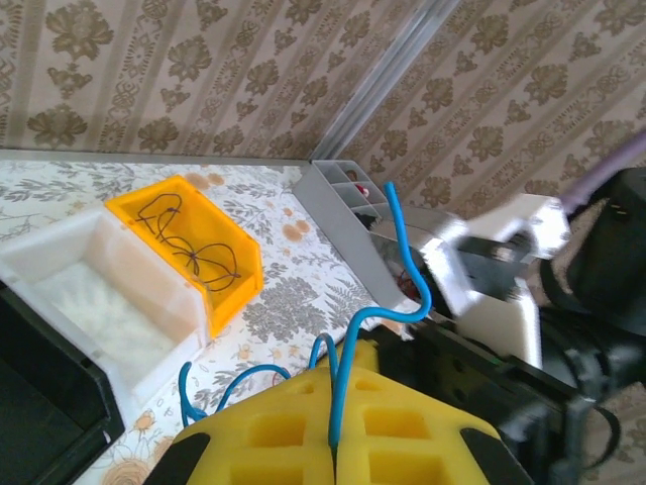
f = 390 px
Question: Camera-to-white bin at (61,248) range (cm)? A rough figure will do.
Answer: about 38 cm

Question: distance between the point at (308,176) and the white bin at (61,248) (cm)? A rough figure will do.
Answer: about 46 cm

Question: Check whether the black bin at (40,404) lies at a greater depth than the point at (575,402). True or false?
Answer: true

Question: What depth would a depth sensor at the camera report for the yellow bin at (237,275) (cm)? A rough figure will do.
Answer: about 52 cm

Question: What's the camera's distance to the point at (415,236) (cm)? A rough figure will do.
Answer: about 15 cm

